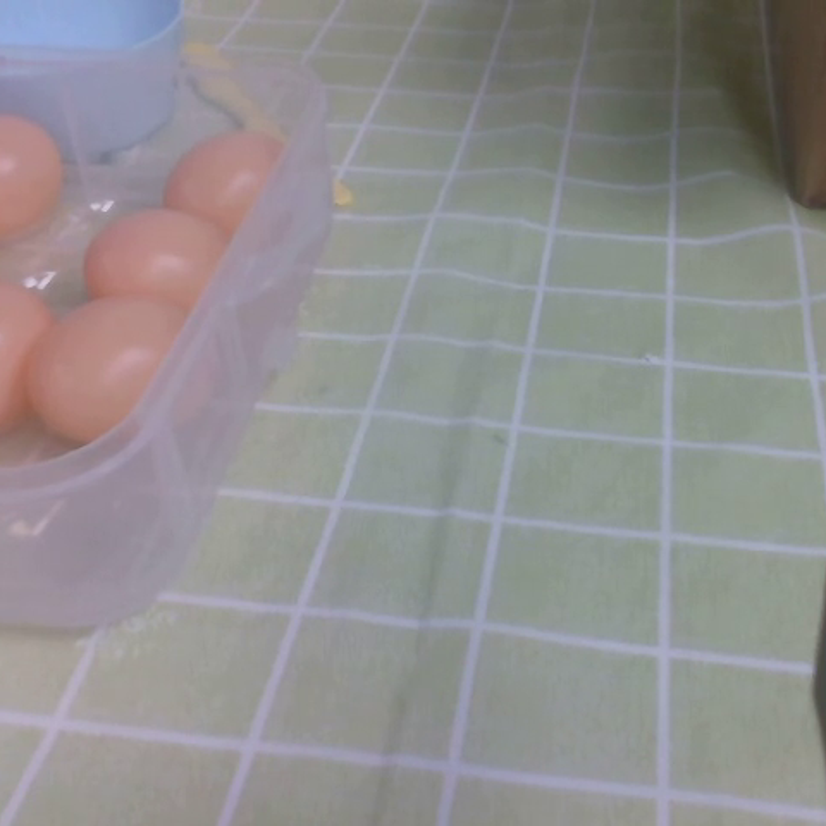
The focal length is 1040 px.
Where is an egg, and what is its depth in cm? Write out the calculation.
Location: (95, 362)
Endpoints: (53, 432), (131, 298)
Span in the image = sqrt((131 - 53)^2 + (432 - 298)^2) = 155 px
True span ≈ 4.3 cm
Depth = focal length * true span / span in the image = 1040 * 4.3 / 155 = 28.9 cm
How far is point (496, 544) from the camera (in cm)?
28.4
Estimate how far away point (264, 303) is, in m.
0.318
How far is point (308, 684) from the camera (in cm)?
25.2
